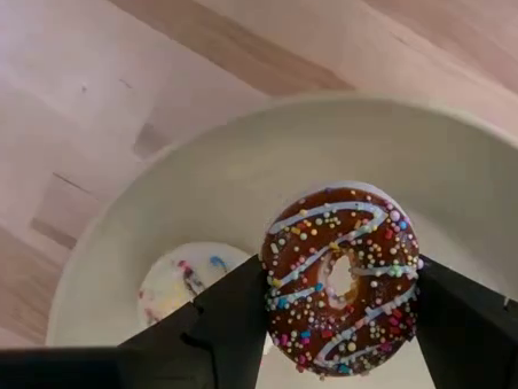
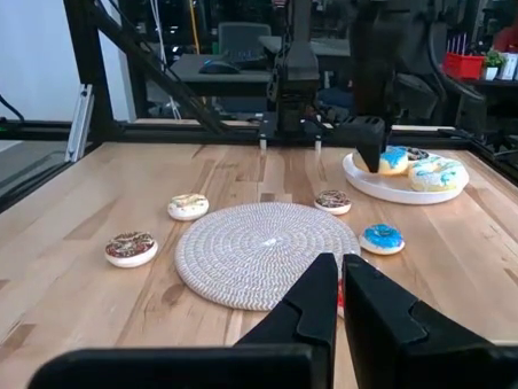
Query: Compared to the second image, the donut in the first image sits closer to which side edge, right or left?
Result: right
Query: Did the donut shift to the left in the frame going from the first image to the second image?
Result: yes
